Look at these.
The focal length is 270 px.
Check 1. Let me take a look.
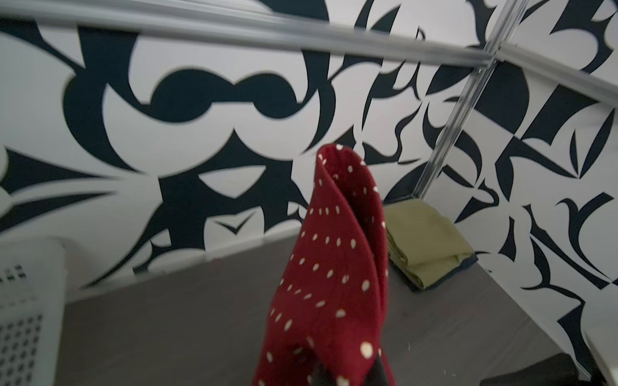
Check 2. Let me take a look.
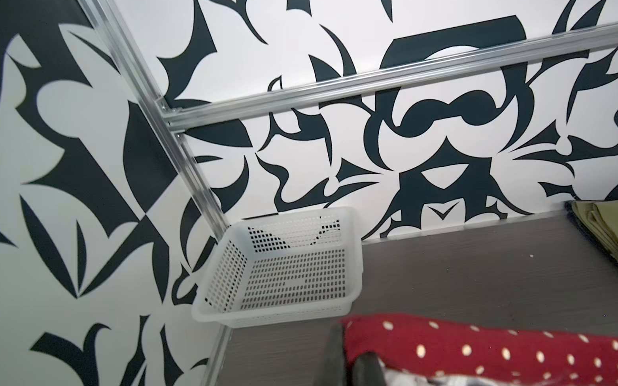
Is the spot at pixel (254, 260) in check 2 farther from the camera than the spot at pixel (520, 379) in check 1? Yep.
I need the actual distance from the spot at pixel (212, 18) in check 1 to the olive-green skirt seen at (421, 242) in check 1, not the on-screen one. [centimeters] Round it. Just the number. 55
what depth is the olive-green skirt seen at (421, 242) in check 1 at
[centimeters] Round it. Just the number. 60
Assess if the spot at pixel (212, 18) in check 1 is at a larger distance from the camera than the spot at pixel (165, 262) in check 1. Nope.
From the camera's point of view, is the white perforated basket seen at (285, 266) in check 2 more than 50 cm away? Yep.
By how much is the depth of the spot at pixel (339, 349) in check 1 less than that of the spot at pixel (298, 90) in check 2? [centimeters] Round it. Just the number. 45
